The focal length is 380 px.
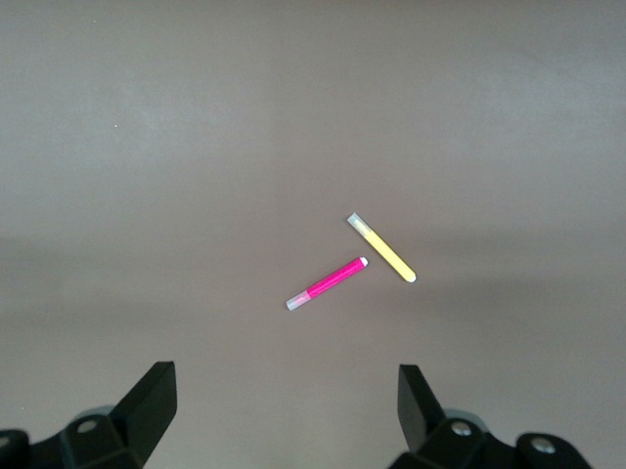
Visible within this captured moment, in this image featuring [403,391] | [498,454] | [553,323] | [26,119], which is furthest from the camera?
[553,323]

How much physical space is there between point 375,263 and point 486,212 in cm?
17.6

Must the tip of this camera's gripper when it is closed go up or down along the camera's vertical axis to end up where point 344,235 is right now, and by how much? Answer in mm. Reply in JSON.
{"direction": "up", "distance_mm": 60}

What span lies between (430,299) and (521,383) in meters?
0.209

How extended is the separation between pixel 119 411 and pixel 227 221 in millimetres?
439

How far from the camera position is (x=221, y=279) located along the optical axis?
559 millimetres

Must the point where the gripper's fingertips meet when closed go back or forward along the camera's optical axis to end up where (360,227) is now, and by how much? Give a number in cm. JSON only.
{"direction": "forward", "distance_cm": 37.4}

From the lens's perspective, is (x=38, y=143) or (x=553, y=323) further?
(x=553, y=323)

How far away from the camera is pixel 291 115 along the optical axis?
0.515 meters

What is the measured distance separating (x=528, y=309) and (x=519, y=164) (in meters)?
0.219

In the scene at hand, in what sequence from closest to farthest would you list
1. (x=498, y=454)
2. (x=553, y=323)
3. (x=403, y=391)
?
(x=498, y=454) < (x=403, y=391) < (x=553, y=323)

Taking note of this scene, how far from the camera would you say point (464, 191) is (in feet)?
1.761

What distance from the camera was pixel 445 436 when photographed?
3.99 inches

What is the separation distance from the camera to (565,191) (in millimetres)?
537

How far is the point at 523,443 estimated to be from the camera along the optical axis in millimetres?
98

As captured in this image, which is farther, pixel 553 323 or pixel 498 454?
pixel 553 323

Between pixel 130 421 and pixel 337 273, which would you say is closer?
pixel 130 421

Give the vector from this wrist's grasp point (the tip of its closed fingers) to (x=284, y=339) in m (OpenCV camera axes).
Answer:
(-0.037, 0.098, 0.414)

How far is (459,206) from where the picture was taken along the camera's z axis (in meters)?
0.541

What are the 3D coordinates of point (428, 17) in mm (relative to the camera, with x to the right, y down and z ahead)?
(149, -287, 492)

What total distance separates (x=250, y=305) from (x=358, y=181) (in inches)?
9.53

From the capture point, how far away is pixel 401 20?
49.2 centimetres

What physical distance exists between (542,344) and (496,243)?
0.182 metres

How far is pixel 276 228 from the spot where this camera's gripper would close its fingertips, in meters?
0.390

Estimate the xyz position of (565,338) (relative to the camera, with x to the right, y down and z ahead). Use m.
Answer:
(0.388, 0.159, 0.581)

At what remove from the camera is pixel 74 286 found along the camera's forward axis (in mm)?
560

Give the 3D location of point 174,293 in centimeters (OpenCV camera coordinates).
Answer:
(-21.0, 8.6, 56.2)
